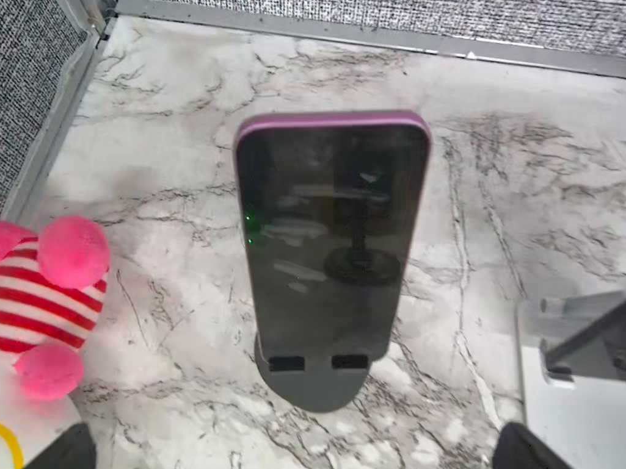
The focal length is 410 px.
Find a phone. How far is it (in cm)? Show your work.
Position in the image: (329, 232)
Edge pixels: (247, 265), (408, 259)
Size in the image = √((408 - 247)² + (265 - 259)²) = 161 px
Physical size ≈ 7.0 cm
Distance = focal length × physical size / size in the image = 410 × 7.0 / 161 = 17.8 cm
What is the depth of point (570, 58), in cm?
40.1
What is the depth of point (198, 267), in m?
0.318
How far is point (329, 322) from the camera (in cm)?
20.9
